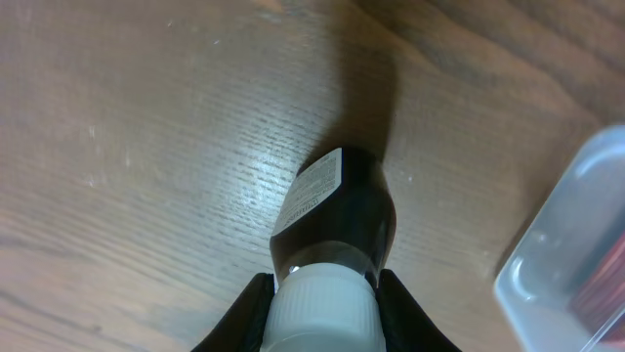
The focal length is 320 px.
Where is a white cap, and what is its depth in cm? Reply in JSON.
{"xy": [324, 313], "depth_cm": 6.8}
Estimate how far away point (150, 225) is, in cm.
19.5
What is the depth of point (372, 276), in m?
0.088
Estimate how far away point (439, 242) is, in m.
0.182
